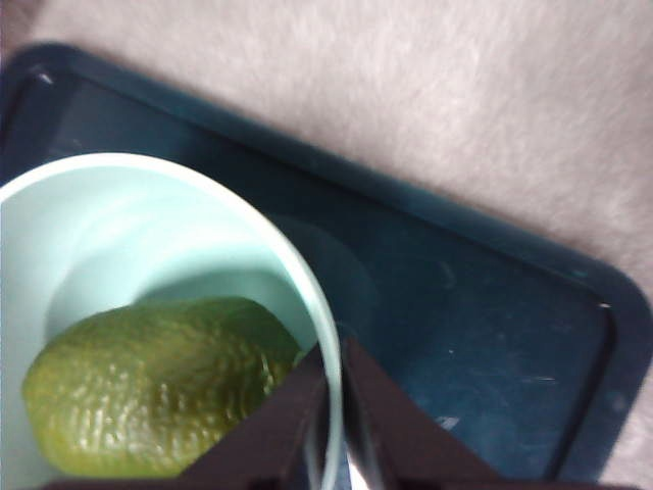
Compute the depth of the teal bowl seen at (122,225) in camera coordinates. 14.3 cm
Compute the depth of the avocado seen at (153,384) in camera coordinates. 11.7 cm
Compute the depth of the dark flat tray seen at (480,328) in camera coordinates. 16.3 cm
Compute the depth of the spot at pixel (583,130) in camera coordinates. 16.4 cm
